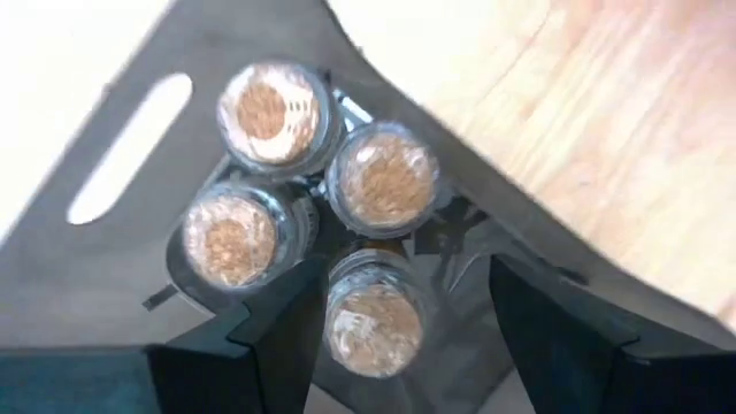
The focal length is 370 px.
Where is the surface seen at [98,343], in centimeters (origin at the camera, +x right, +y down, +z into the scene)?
(-13.3, 6.5, 18.0)

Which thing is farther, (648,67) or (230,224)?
(648,67)

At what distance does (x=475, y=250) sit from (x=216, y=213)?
12.2 cm

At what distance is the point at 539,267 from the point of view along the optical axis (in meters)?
0.19

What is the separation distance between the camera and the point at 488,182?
181mm

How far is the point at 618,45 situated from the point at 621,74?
1.4cm

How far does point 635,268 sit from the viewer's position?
189 millimetres

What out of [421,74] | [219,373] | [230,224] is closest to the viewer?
[219,373]

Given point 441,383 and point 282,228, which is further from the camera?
point 441,383

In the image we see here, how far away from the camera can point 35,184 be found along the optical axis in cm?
17.1

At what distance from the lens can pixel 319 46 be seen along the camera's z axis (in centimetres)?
17.1

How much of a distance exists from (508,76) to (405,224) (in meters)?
0.11

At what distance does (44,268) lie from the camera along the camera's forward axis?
0.18 m

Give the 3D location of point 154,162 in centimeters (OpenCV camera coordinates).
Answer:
(-10.1, -2.2, 17.3)

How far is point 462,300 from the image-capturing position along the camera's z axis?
0.609 feet

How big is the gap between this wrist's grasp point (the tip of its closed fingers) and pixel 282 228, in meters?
0.04

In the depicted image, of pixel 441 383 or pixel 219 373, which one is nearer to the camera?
pixel 219 373

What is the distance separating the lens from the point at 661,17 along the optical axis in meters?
0.18

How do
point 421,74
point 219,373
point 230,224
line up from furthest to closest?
point 421,74 → point 230,224 → point 219,373

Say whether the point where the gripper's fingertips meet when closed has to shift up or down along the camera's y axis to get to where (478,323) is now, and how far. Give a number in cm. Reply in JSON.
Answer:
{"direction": "down", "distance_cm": 3.8}

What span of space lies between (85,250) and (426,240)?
0.16 m

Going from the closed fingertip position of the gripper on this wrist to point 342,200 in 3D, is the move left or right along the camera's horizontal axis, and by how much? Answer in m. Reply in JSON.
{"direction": "left", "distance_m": 0.019}

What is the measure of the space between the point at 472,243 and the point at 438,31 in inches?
3.99

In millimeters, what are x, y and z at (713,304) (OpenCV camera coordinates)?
(179, 49, 192)

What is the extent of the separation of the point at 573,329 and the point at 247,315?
0.06 m

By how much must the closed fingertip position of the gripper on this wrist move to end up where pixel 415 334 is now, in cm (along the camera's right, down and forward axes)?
(0.4, 1.9, 0.4)

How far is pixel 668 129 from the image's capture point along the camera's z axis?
0.18 m
